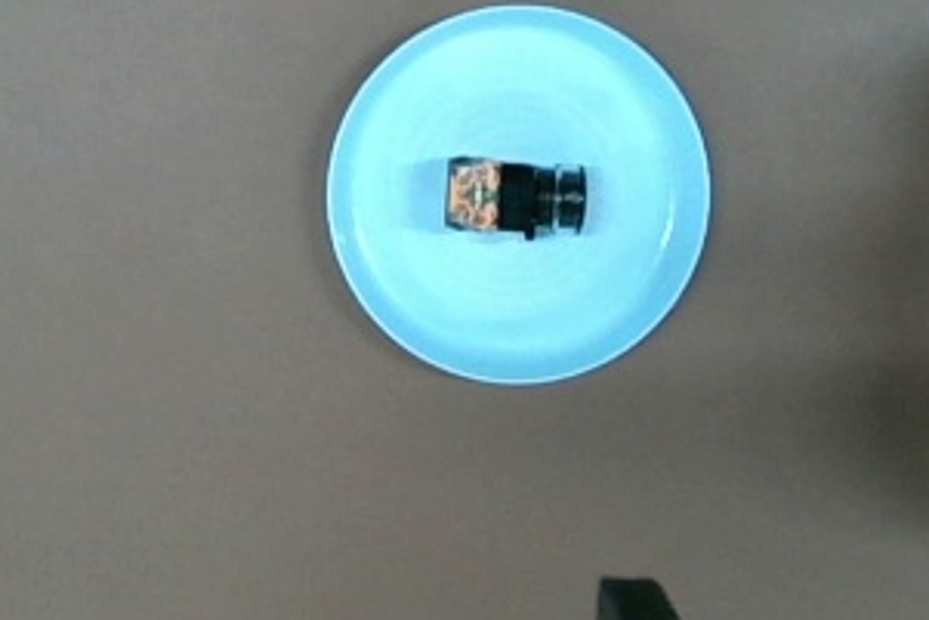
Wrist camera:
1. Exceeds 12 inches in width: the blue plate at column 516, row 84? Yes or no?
no
